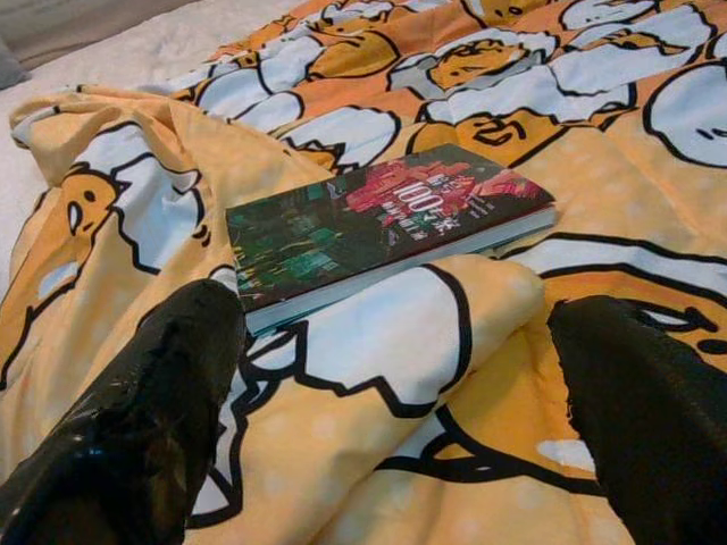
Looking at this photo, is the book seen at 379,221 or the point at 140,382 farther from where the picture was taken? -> the book seen at 379,221
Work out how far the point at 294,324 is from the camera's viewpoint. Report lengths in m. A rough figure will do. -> about 0.25 meters
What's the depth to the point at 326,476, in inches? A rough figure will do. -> about 7 inches
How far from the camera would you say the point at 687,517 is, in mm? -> about 64 millimeters
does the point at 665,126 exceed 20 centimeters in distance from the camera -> yes
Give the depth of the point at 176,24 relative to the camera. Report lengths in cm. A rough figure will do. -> about 128 centimeters
